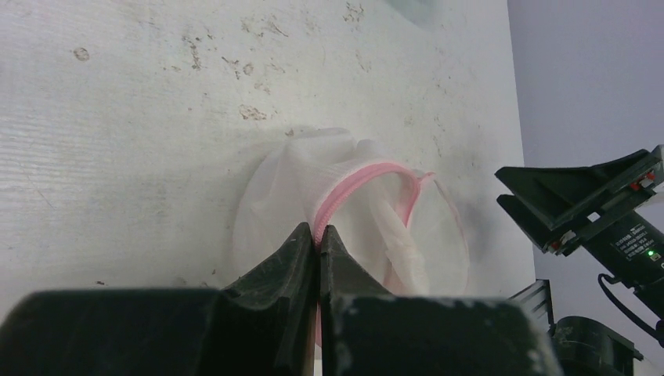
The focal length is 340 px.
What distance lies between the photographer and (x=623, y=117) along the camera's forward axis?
0.616m

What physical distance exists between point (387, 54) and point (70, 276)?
34.2 centimetres

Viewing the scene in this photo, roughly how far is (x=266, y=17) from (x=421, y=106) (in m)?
0.225

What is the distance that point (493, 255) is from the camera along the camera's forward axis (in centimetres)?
52.9

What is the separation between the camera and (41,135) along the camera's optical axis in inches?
6.21

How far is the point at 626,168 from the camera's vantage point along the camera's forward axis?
301mm

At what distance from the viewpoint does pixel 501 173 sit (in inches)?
13.92

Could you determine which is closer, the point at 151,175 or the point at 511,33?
the point at 151,175

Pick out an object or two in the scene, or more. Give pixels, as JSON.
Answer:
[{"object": "bag", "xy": [351, 196]}]

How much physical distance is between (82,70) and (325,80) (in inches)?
7.07

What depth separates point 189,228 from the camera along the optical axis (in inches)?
7.97

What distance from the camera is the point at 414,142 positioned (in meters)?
0.393

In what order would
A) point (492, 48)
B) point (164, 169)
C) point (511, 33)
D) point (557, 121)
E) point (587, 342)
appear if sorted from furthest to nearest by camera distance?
point (511, 33)
point (557, 121)
point (492, 48)
point (587, 342)
point (164, 169)

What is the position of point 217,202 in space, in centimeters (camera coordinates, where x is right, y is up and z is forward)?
(-7.2, -0.7, 21.7)

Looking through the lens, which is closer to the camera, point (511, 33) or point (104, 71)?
point (104, 71)

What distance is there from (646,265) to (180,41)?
1.394 ft

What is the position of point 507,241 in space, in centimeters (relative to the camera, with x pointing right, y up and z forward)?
(30.6, -8.5, 58.0)

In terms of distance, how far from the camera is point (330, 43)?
0.306 metres
